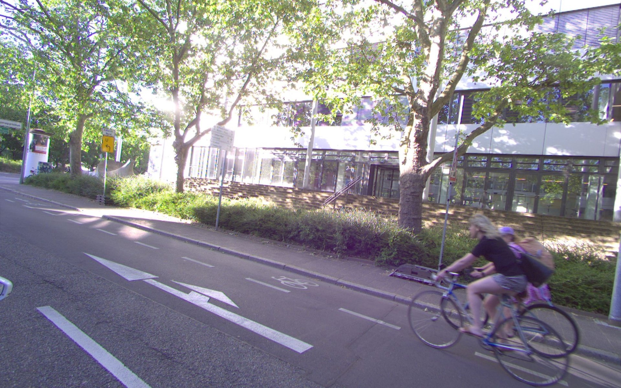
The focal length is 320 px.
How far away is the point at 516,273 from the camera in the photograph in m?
3.34

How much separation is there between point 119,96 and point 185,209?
42.4 feet

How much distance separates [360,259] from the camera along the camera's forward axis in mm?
8567

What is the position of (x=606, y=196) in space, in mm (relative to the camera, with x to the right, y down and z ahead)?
(16051, -347, 17386)

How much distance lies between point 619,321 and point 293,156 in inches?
1095

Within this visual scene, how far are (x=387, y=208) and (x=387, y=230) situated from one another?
7.83 metres

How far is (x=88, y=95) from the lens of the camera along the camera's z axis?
19.6 m

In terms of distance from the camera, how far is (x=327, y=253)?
9.06 m

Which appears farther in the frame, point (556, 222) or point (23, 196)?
point (23, 196)

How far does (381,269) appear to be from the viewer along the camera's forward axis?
8078mm

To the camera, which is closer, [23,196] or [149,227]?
[149,227]

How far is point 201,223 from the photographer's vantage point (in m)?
12.3

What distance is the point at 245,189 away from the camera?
2159 cm

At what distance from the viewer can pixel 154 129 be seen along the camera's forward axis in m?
13.3

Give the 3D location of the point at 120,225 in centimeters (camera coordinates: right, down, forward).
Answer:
(-644, 74, 1071)

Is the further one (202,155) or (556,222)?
(202,155)

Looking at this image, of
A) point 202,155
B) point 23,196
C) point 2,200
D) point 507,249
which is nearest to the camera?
point 507,249

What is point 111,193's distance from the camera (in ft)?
50.7

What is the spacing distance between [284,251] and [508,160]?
20009mm

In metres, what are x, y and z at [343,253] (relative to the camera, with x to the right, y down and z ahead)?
(0.87, 1.37, 8.87)

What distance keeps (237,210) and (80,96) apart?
452 inches

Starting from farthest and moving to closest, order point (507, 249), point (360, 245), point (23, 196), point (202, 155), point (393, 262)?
1. point (202, 155)
2. point (23, 196)
3. point (360, 245)
4. point (393, 262)
5. point (507, 249)

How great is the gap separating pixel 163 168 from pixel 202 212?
19301 mm
